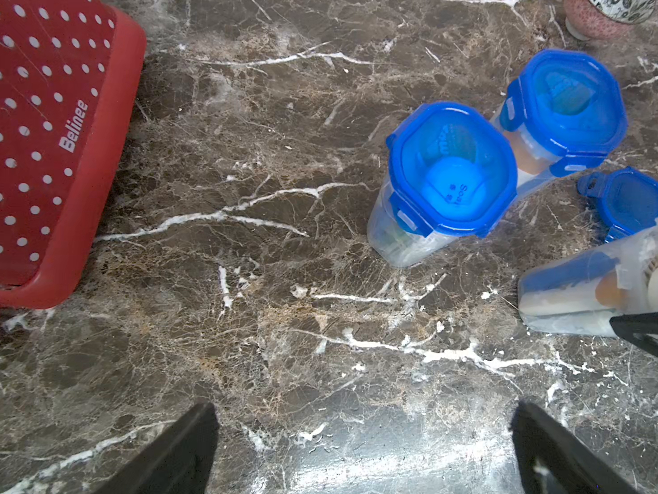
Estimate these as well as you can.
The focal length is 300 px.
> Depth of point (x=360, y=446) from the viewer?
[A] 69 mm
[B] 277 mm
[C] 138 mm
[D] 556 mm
B
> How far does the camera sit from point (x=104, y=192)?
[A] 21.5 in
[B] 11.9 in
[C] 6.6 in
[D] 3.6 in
B
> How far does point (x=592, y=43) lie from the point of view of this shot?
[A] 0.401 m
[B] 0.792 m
A
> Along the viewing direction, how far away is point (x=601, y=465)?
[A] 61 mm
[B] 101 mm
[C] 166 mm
A
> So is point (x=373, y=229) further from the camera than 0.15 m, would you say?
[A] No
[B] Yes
B
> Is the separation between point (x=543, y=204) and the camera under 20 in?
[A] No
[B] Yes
B
